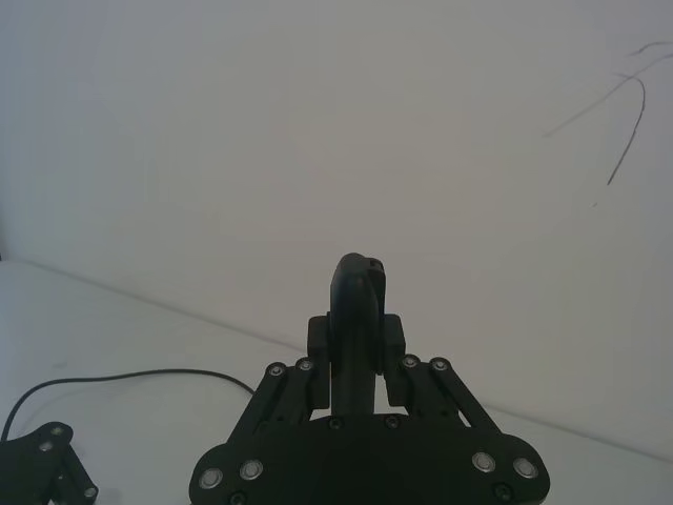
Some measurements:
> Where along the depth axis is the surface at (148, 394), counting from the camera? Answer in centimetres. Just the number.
47.5
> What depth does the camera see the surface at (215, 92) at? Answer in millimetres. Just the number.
541
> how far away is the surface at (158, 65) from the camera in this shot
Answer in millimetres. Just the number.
557
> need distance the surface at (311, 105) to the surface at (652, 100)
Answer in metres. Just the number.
0.357
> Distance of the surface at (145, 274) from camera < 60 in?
yes
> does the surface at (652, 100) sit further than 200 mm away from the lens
yes
